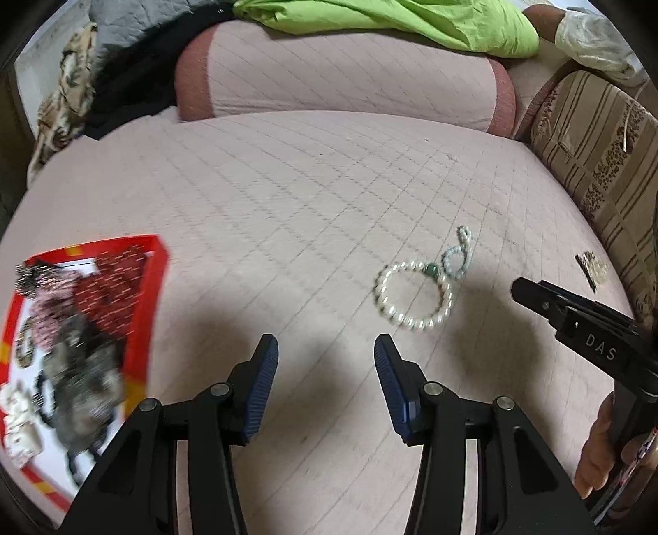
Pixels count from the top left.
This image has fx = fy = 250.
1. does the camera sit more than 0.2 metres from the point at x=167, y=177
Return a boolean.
True
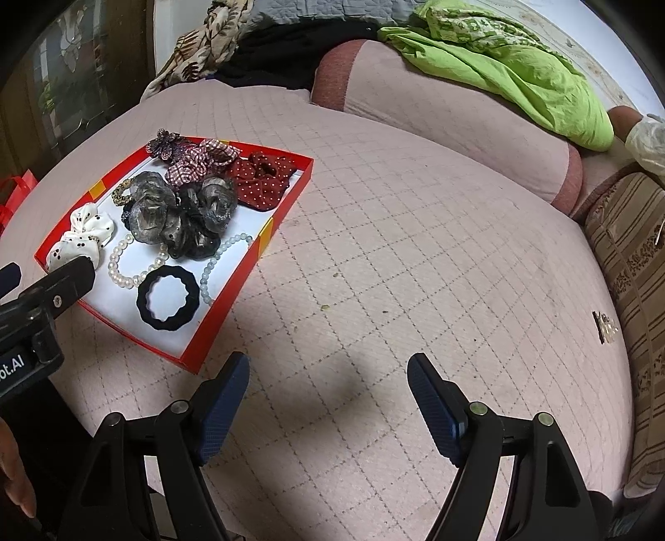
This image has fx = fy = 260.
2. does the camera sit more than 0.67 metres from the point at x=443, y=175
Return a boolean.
False
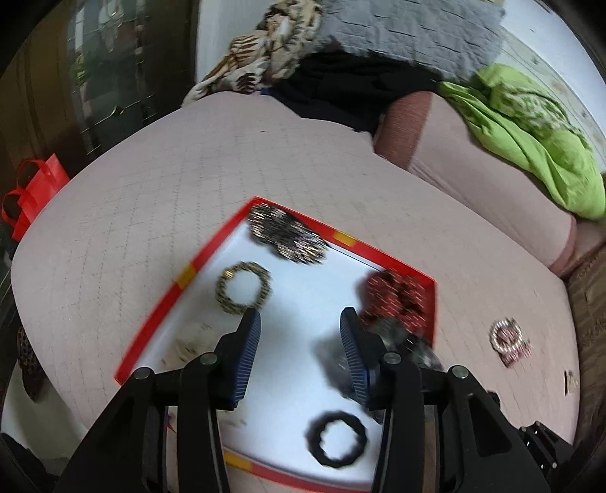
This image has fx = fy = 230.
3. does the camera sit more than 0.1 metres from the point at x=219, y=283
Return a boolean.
True
